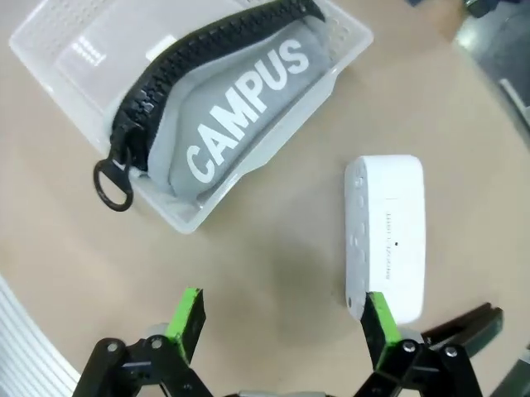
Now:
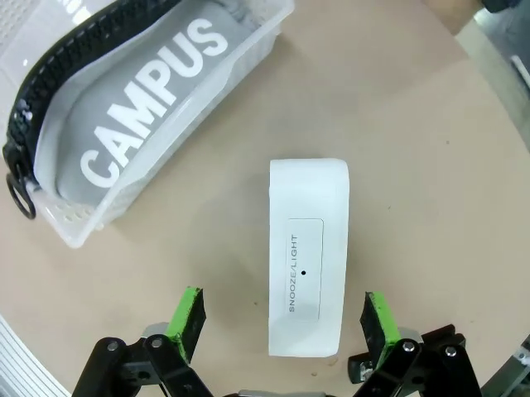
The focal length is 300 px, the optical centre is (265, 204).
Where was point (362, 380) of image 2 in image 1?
hidden
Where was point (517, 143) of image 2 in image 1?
[522, 148]
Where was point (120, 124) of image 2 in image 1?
[219, 125]
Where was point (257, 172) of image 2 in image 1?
[330, 174]
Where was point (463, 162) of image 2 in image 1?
[483, 164]
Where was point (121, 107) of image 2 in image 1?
[221, 109]
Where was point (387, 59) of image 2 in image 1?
[422, 83]
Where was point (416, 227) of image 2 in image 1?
[454, 218]
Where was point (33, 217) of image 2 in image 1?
[125, 209]
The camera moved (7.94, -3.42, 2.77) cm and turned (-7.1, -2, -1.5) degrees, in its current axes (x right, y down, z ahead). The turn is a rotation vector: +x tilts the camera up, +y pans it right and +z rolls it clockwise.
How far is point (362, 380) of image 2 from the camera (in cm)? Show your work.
Same point in image 1: hidden, so can't triangulate
Depth ≈ 25.1 cm
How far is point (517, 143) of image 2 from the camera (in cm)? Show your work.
Same point in image 1: (522, 148)
Lens distortion: too large to triangulate
Depth ≈ 24.0 cm
